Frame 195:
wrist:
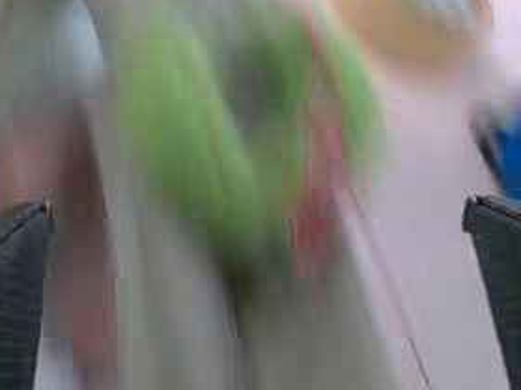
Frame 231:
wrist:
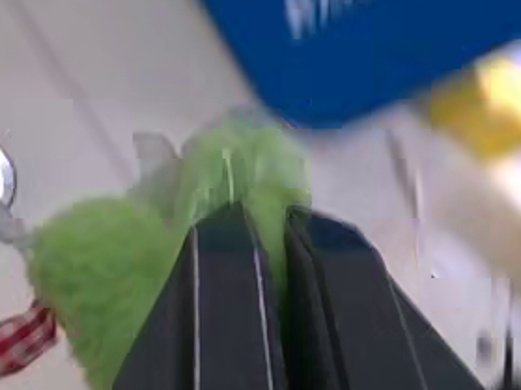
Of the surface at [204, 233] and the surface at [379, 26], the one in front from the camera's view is the surface at [204, 233].
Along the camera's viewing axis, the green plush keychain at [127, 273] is 4.0 in out.
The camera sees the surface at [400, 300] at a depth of 3.0 in.
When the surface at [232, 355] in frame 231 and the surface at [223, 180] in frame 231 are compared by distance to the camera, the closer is the surface at [232, 355] in frame 231.
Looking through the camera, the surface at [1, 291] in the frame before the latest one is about 3.0 in away.
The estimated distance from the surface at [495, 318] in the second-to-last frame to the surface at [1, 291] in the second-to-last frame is 2.5 in.
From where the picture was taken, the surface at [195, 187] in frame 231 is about 4.0 in away.
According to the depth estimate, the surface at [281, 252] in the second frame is 3.4 in from the camera.
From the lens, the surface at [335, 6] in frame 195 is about 19.4 in away.
